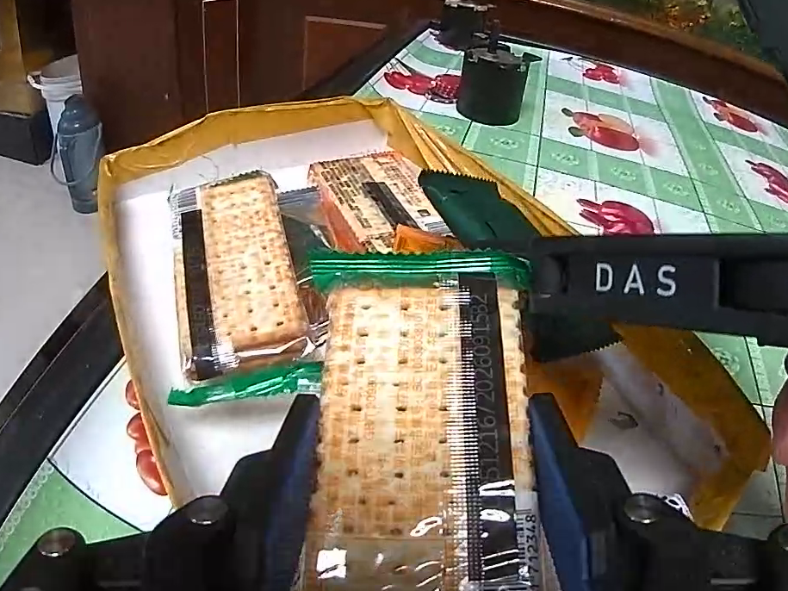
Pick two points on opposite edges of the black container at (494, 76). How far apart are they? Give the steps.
True size ≈ 5.4 cm
Edge pixels: (462, 77), (523, 92)
Size in pixels = √((523 − 462)² + (92 − 77)²) = 63 px
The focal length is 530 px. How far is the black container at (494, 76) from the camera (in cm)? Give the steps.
Distance from the camera = focal length × true size / size in pixels = 530 × 5.4 / 63 = 45.4 cm
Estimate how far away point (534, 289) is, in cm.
12.3
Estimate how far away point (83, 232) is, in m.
1.388
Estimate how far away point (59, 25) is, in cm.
149.4
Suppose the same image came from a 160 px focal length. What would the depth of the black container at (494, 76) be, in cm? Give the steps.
Distance from the camera = focal length × true size / size in pixels = 160 × 5.4 / 63 = 13.7 cm
